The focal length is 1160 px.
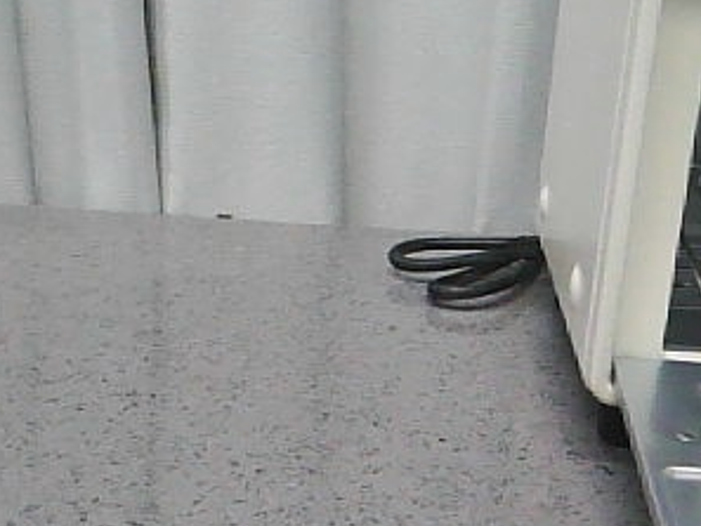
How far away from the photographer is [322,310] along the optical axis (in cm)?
56.2

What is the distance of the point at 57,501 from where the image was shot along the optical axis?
1.281 feet

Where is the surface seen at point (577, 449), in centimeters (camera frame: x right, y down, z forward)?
(8.6, 7.1, 43.4)

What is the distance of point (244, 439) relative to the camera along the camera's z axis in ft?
1.422

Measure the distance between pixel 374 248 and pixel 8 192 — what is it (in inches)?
8.59

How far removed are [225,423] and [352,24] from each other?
0.293 metres

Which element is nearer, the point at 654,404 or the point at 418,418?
the point at 654,404

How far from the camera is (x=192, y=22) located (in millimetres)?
658

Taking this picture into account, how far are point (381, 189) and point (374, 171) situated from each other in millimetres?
12

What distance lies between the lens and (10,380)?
47.7 centimetres

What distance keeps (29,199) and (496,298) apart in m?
0.291

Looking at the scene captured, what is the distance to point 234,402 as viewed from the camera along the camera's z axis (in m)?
0.463

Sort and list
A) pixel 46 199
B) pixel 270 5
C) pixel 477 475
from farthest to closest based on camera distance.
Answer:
1. pixel 46 199
2. pixel 270 5
3. pixel 477 475

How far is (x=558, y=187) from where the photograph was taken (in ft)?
1.693

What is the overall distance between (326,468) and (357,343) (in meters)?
0.117

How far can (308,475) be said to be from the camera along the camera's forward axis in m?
0.410

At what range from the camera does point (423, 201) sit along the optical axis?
0.692m

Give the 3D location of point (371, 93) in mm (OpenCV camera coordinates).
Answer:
(13, -97, 673)

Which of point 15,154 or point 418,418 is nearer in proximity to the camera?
point 418,418

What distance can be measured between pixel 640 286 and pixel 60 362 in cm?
24.4

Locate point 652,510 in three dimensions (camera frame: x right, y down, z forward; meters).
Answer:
(0.086, 0.071, 0.325)

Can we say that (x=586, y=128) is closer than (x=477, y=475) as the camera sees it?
No

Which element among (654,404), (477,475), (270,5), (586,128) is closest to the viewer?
(654,404)
